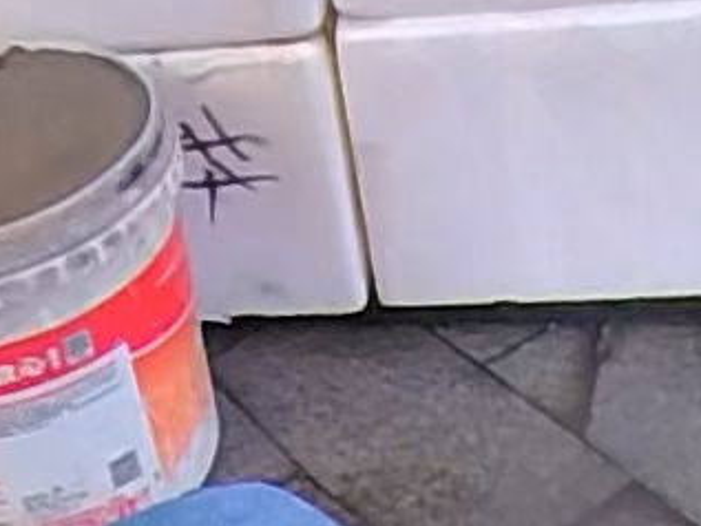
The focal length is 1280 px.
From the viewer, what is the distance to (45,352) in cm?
102.3

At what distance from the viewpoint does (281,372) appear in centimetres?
136.4

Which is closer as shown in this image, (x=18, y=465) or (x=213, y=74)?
(x=18, y=465)

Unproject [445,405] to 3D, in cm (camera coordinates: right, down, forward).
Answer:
(9.3, 13.9, 124.2)

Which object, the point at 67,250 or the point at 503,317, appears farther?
the point at 503,317

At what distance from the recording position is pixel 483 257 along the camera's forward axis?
1335 millimetres

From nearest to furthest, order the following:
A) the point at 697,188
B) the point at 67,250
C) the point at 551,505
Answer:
the point at 67,250 → the point at 551,505 → the point at 697,188

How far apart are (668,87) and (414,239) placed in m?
0.322

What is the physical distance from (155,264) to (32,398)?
0.149m

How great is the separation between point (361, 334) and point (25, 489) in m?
0.436

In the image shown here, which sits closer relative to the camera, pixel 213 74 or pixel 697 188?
pixel 697 188

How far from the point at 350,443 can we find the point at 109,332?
0.288m

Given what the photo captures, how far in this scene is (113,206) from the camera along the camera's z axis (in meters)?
1.029

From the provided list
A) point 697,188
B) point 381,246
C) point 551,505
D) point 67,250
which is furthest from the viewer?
point 381,246

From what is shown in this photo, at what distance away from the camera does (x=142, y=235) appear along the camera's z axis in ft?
3.457

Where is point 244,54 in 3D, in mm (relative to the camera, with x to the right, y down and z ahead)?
(-114, -226, 1380)

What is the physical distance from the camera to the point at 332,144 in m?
1.336

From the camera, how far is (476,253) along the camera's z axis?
52.51 inches

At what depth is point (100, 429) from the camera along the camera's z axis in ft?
3.531

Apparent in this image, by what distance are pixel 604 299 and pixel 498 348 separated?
0.399ft

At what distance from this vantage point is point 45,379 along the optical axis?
3.391ft

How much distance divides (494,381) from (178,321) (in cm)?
33.8

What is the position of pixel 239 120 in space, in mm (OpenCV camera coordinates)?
(-117, -151, 1353)
